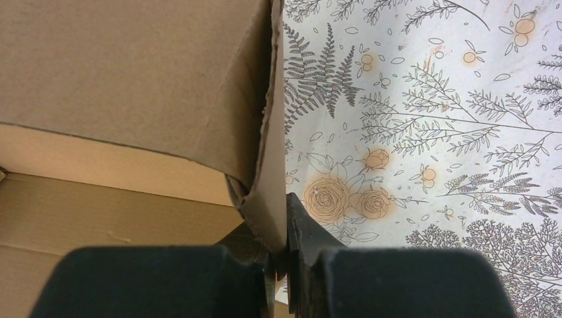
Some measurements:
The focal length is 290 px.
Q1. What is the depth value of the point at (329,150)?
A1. 252 millimetres

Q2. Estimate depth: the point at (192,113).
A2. 60 millimetres

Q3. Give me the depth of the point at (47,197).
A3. 248 millimetres

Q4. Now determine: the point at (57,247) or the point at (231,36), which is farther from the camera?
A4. the point at (57,247)

